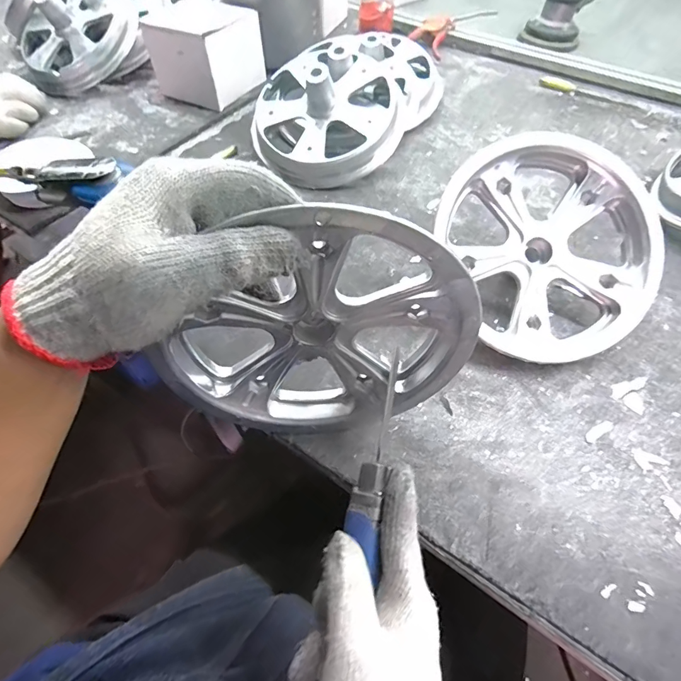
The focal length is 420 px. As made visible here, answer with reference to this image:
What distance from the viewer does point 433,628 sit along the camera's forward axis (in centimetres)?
26.8

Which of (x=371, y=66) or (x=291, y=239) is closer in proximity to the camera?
(x=291, y=239)

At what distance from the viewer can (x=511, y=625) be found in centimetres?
49.2

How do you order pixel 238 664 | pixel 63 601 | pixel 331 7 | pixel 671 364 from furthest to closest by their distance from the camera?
pixel 63 601
pixel 331 7
pixel 671 364
pixel 238 664

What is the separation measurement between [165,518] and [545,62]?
1.27 meters

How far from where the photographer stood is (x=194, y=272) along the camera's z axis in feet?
0.64

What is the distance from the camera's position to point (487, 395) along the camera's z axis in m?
0.39

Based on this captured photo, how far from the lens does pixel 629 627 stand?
0.937ft

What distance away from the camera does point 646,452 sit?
355 mm

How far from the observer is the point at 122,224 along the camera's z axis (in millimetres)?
192

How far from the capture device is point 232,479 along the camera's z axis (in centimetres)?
107.1

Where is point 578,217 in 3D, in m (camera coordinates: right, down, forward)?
(0.239, -0.124, 0.418)

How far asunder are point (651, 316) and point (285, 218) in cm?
42.4

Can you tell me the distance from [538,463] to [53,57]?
0.92 meters

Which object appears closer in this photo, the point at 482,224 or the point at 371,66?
the point at 482,224

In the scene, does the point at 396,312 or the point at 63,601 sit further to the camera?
the point at 63,601

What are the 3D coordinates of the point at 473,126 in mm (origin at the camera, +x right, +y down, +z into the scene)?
(206, -331, 645)

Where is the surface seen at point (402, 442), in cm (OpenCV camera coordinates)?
(5.4, 8.8, 36.2)

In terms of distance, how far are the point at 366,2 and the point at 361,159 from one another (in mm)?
407

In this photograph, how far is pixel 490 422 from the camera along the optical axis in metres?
0.37

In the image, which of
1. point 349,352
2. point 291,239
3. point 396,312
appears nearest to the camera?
point 291,239

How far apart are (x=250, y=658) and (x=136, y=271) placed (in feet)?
1.20

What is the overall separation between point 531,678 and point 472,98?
109.5 cm
